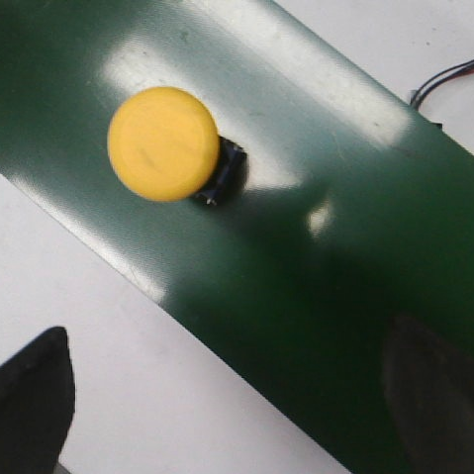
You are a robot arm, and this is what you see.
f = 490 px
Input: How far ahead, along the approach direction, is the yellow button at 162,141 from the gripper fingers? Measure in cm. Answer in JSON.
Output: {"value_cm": 6.3}
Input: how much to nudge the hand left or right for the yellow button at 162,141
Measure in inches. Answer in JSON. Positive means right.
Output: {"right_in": -0.9}
